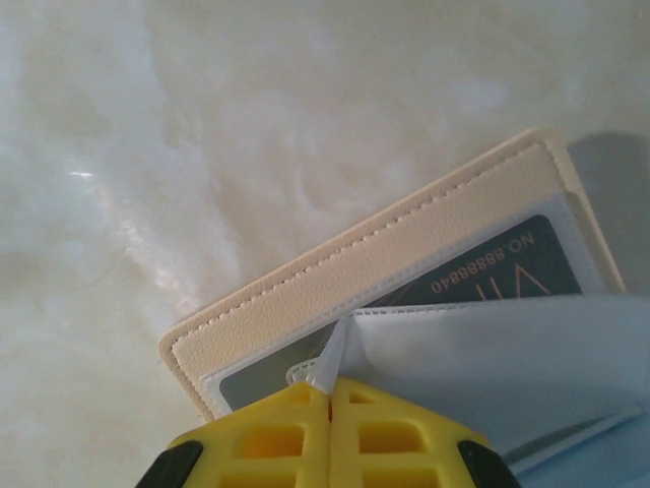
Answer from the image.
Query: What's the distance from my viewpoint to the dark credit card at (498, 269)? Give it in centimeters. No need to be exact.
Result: Maybe 9 cm.
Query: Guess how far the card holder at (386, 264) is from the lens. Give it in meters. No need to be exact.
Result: Its depth is about 0.10 m.
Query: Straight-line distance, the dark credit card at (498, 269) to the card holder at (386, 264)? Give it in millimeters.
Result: It comes to 27 mm.
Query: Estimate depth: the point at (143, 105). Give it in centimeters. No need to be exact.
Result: 9 cm, roughly.
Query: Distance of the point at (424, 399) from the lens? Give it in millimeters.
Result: Roughly 96 mm.
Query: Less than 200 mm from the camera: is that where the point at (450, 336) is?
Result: Yes
